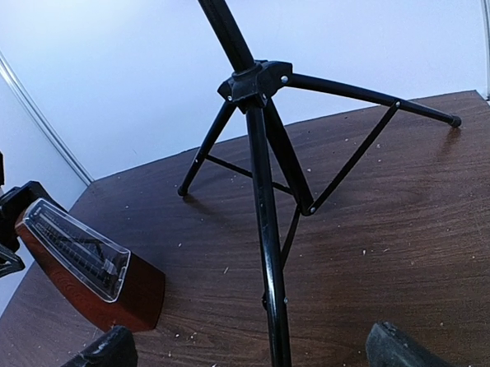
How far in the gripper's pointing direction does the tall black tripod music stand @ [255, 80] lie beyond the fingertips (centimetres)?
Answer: 16 cm or so.
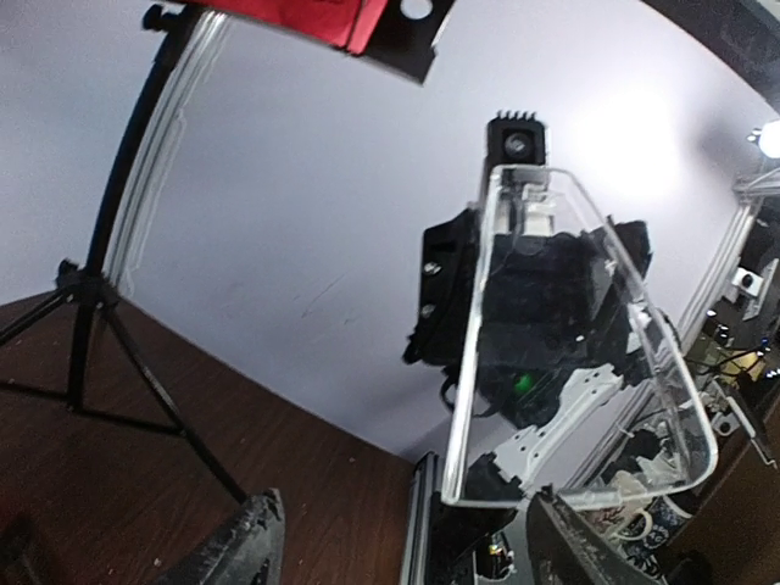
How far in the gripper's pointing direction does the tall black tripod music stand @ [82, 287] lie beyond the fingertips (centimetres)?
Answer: 21 cm or so.
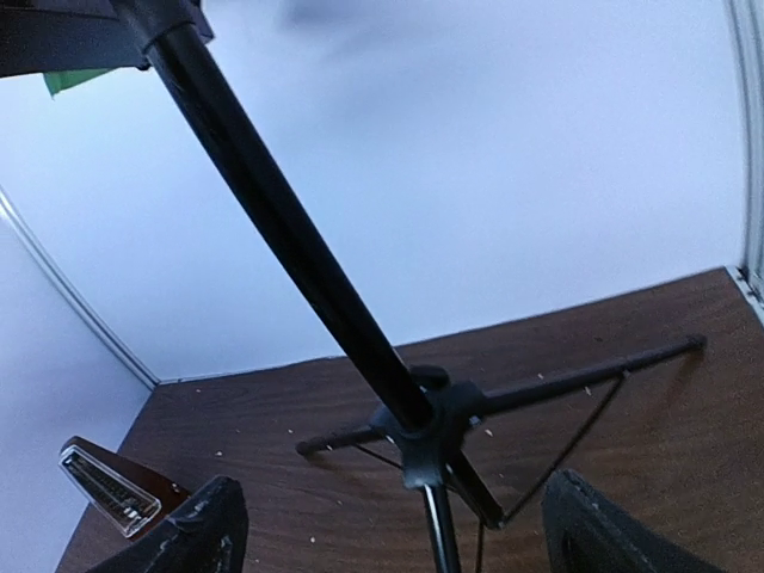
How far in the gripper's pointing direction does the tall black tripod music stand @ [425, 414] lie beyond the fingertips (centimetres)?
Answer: 9 cm or so.
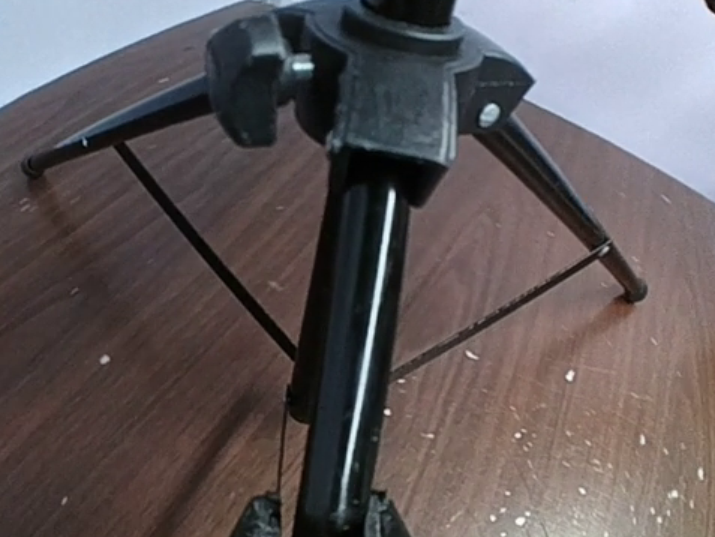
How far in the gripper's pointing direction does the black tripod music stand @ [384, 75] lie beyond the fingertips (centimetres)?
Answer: 4 cm or so.
